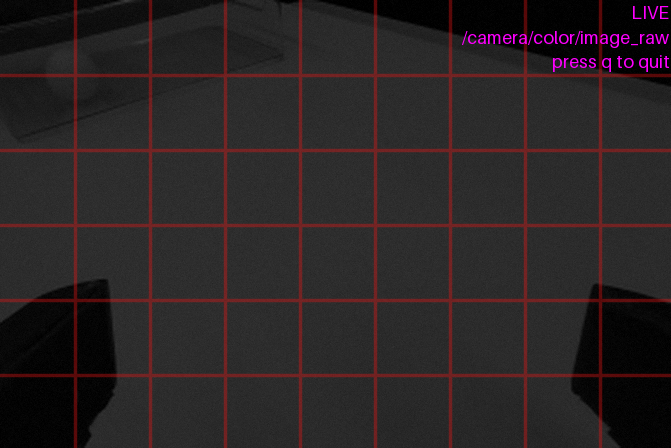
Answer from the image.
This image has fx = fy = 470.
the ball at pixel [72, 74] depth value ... 14.1 inches
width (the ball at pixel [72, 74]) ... 1.5 inches
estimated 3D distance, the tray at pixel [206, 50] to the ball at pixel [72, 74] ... 5.2 inches
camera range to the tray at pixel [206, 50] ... 17.4 inches
